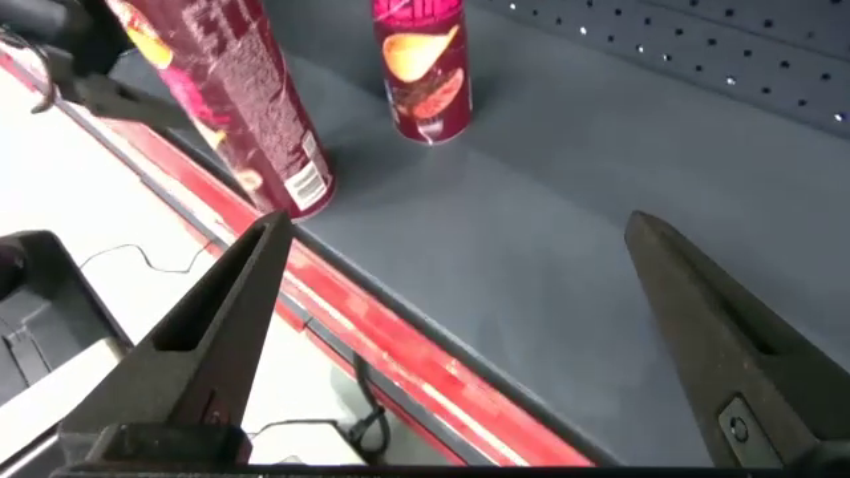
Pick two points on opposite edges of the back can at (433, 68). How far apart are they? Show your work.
Real size ≈ 5.7 cm
Edges: (386, 74), (469, 64)
Size in the image = √((469 − 386)² + (74 − 64)²) = 84 px
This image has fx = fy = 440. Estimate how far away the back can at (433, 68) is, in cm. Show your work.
Distance from the camera = focal length × real size / size in the image = 440 × 5.7 / 84 = 29.9 cm
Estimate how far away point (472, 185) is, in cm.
31.9
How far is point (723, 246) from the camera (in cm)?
27.7
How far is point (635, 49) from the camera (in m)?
0.359
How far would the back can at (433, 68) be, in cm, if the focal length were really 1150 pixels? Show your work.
Distance from the camera = focal length × real size / size in the image = 1150 × 5.7 / 84 = 78.0 cm
